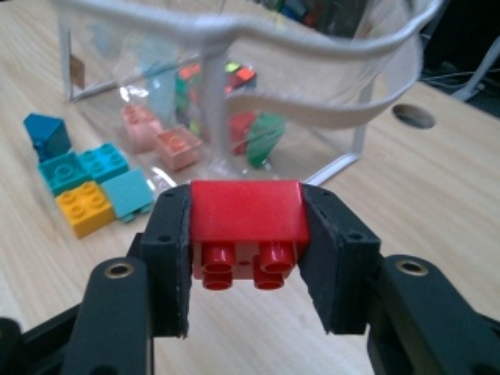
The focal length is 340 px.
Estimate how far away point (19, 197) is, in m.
0.275
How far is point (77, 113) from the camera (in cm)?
35.3
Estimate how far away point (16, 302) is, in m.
0.219
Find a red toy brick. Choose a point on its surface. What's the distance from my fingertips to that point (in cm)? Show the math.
Where the fingertips would meet: pixel (241, 207), depth ≈ 11.2 cm
Red toy brick: pixel (249, 221), depth ≈ 8.6 cm
Ahead = object depth - fingertip depth = 8.6 - 11.2 = -2.6 cm
Right of the fingertips ≈ 0.0 cm
Down from the fingertips ≈ 0.2 cm
Total distance = √(ahead² + right² + down²) = √((-2.6)² + 0.0² + 0.2²) = 2.6 cm
